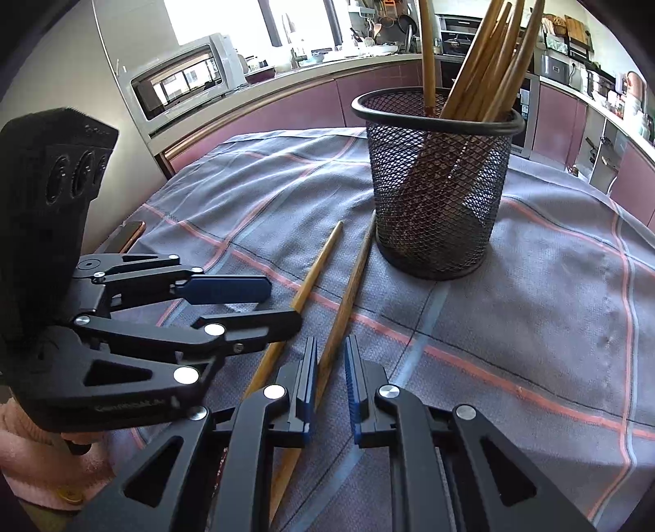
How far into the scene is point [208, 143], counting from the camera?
528 mm
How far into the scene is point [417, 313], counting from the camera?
132 mm
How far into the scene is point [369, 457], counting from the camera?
94 mm
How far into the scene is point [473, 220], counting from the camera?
111 mm
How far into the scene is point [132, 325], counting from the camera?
75 mm
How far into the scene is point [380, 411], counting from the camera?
74 mm
